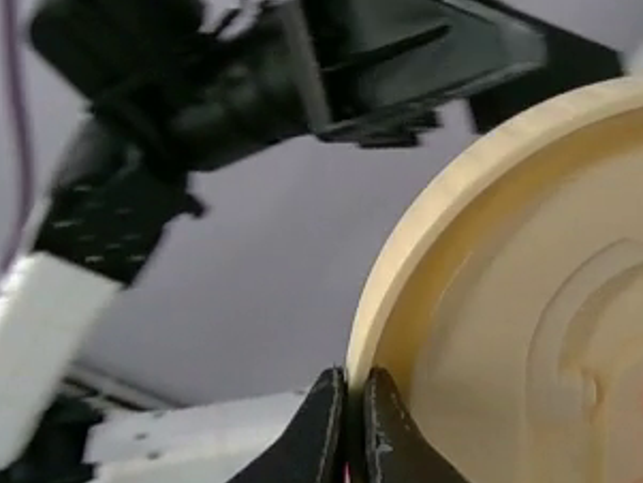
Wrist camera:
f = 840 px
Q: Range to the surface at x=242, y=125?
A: I'd estimate 399 mm.
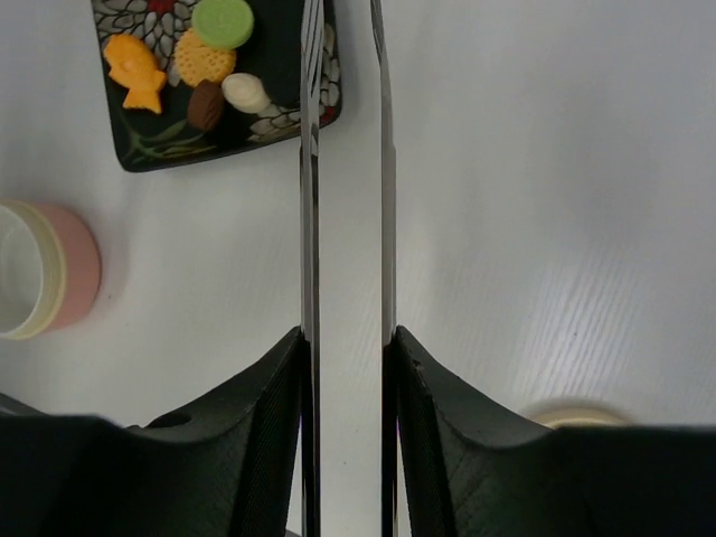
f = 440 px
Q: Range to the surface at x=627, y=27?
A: I'd estimate 275 mm.
